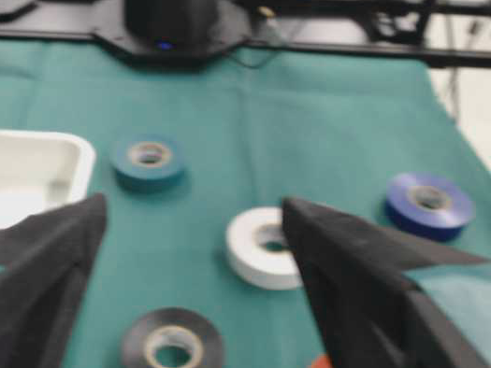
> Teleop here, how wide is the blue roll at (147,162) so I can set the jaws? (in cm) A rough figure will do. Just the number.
7
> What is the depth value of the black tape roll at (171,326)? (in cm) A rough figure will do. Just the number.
41
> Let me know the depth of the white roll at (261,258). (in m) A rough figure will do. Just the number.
0.47
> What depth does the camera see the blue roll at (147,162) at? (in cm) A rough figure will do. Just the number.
57
